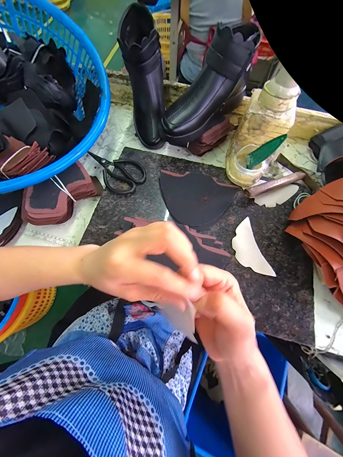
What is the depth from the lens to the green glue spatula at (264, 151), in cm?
36.8
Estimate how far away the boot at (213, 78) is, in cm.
37.3
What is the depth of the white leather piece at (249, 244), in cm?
37.9
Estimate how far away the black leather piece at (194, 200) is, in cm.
41.9
